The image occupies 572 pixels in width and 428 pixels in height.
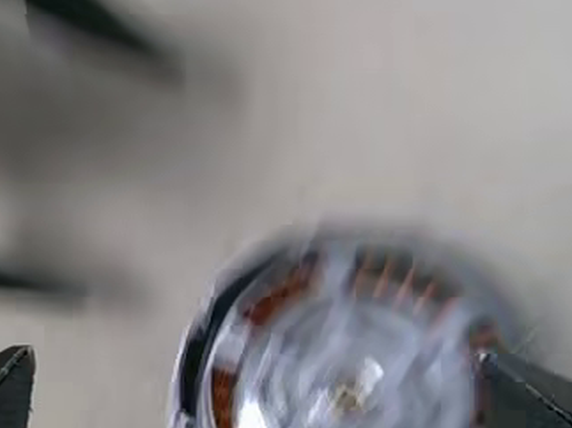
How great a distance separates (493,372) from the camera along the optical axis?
10.5 cm

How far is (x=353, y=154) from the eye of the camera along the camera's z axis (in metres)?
0.21

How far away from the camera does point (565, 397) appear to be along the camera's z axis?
9.0 centimetres

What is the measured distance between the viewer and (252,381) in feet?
0.56

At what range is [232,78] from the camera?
0.749ft

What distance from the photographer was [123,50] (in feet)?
0.68

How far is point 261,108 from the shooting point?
8.79 inches

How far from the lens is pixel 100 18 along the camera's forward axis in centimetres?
20.3
